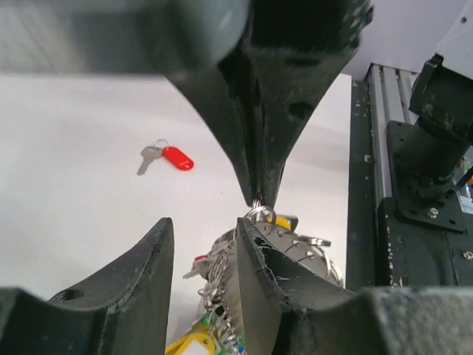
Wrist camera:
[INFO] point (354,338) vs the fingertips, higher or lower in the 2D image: lower
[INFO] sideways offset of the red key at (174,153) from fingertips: left: 40 mm
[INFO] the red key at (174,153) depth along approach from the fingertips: 224 mm
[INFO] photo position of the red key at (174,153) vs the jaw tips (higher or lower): higher
